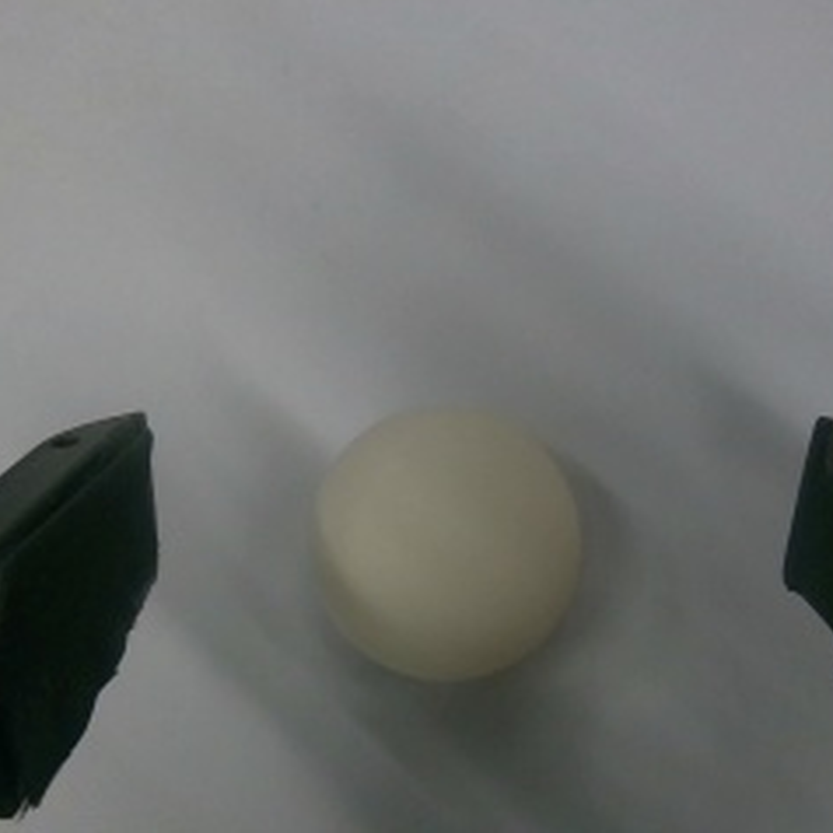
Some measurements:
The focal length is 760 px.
[INFO] the small cream round ball at (449, 540) est. width: 38 millimeters
[INFO] depth to the small cream round ball at (449, 540): 103 millimeters
